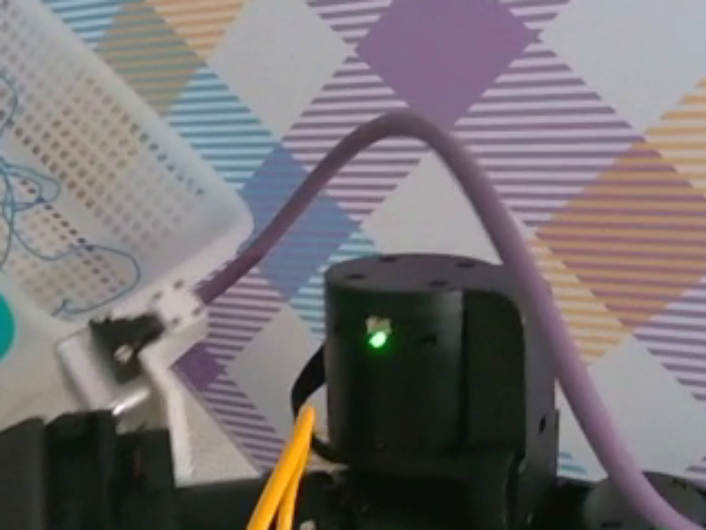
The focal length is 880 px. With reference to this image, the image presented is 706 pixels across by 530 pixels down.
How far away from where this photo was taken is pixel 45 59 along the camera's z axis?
67.7cm

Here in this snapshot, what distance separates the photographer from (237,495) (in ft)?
0.89

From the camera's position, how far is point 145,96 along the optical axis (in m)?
0.69

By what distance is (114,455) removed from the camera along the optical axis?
244 millimetres

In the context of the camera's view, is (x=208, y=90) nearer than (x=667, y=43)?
No

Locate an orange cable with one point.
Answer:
(270, 502)

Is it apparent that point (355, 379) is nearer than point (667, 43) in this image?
Yes

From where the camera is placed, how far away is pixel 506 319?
0.25 meters

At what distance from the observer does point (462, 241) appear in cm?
61.7

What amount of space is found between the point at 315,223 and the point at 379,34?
0.14 m

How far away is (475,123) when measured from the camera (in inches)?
23.51

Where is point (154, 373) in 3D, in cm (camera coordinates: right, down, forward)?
(-7.2, 3.9, 30.9)

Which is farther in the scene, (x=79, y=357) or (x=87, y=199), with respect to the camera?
(x=87, y=199)

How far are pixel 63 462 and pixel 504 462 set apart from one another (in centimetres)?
12.6

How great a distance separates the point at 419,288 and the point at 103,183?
1.599 feet

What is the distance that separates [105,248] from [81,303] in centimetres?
7.0

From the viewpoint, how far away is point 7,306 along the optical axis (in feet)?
1.43

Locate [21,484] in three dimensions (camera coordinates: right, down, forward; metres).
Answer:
(-0.090, 0.060, 0.227)
